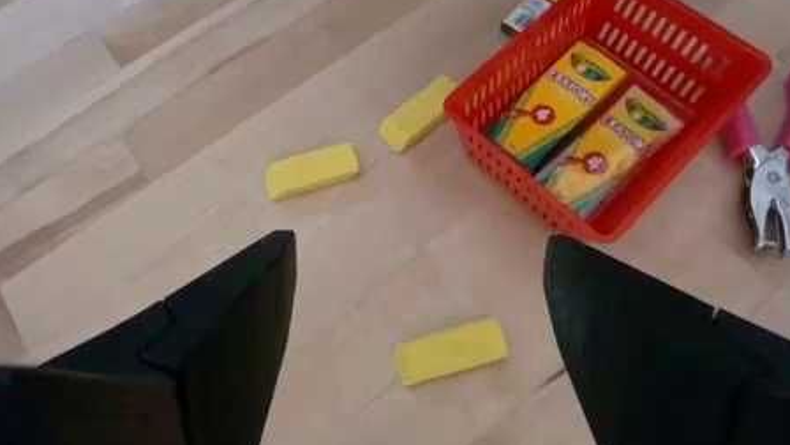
Report the depth value at the orange tray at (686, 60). (Unit: centimeters)
34.9 cm
Tell me the sideways distance I'd have to cover to line up with the yellow-green crayon box at (581, 80). (Unit: centimeters)
Right 12.7 cm
Quick check: fingertips to the yellow-green crayon box at (581, 80), along the approach axis, how far, in centimeters?
26.4 cm
am I lined up on the pale yellow block at (327, 166) to within 4 cm
Reply YES or NO.
NO
What's the lateral misalignment of the orange tray relative to the jaws, in centimeters?
Right 18.7 cm
